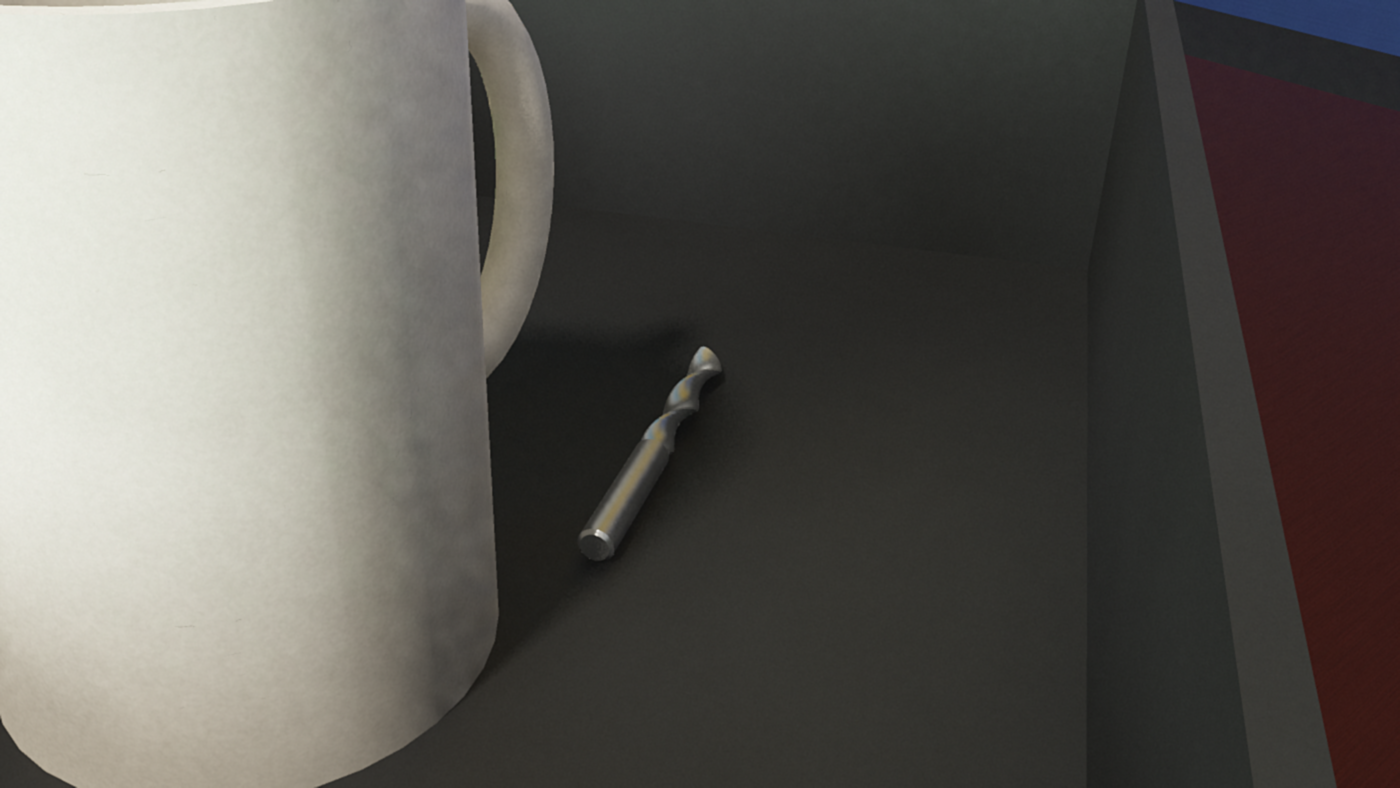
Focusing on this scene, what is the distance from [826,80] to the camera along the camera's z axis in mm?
342

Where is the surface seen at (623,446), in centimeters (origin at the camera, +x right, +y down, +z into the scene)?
(-1.5, 1.0, 27.2)

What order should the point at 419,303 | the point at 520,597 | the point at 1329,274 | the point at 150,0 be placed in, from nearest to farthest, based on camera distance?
the point at 419,303
the point at 150,0
the point at 520,597
the point at 1329,274

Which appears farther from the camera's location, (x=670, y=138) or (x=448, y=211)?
(x=670, y=138)

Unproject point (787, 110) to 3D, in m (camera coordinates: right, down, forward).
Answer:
(0.022, -0.070, 0.347)

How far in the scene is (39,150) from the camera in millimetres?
143

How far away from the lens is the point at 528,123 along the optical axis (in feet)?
0.775

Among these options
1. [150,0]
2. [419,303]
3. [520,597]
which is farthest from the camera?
[520,597]

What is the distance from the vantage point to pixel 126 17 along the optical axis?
0.452ft

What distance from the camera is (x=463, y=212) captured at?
0.182 metres

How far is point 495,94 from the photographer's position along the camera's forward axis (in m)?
0.233

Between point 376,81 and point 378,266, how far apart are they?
22 mm

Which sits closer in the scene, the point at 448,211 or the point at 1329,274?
the point at 448,211

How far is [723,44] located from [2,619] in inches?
8.66

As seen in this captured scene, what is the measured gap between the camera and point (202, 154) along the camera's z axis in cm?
14.7

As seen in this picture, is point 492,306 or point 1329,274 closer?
point 492,306

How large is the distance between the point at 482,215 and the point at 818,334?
10.4 centimetres

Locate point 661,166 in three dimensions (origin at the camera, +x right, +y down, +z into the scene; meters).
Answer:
(-0.010, -0.059, 0.363)

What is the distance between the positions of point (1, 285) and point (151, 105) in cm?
2.8

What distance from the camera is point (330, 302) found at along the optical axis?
0.533 ft

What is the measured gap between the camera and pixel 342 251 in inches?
6.34

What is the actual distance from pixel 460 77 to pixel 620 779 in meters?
0.097

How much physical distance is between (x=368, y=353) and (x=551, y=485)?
93mm
